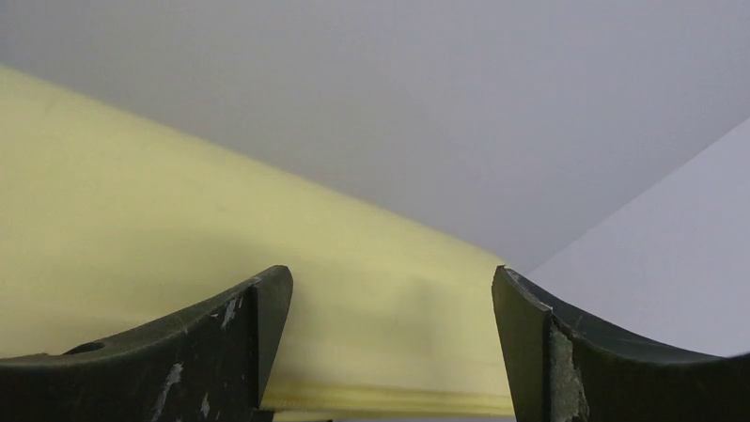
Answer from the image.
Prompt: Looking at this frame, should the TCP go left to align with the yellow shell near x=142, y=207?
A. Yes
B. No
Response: A. Yes

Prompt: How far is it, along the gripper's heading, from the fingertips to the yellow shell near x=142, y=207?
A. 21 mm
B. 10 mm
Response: A. 21 mm

